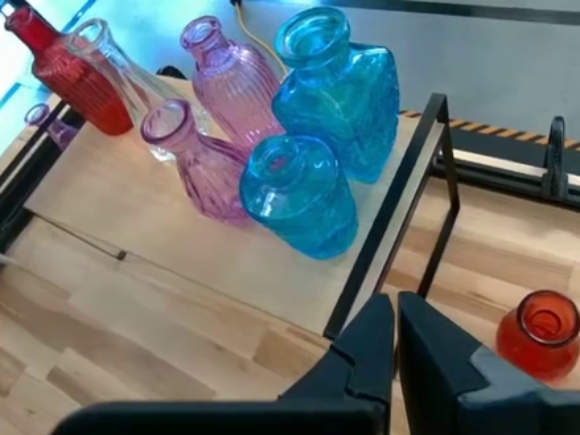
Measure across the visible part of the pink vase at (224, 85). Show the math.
Actual size ≈ 5.6 cm
Opposite edges: (199, 101), (264, 60)
Size in pixels = √((264 − 199)² + (101 − 60)²) = 77 px
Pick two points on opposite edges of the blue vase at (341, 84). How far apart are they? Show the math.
Actual size ≈ 6.9 cm
Opposite edges: (306, 134), (370, 45)
Size in pixels = √((370 − 306)² + (134 − 45)²) = 110 px
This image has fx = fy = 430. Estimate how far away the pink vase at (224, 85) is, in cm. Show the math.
Distance from the camera = focal length × actual size ÷ size in pixels = 430 × 5.6 ÷ 77 = 31.3 cm
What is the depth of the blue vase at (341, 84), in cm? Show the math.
Distance from the camera = focal length × actual size ÷ size in pixels = 430 × 6.9 ÷ 110 = 27.0 cm
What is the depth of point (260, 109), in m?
0.323
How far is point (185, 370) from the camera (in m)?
0.483
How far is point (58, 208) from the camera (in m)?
0.439
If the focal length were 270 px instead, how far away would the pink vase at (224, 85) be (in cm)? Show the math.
Distance from the camera = focal length × actual size ÷ size in pixels = 270 × 5.6 ÷ 77 = 19.6 cm
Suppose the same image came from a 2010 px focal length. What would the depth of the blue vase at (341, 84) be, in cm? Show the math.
Distance from the camera = focal length × actual size ÷ size in pixels = 2010 × 6.9 ÷ 110 = 126.1 cm
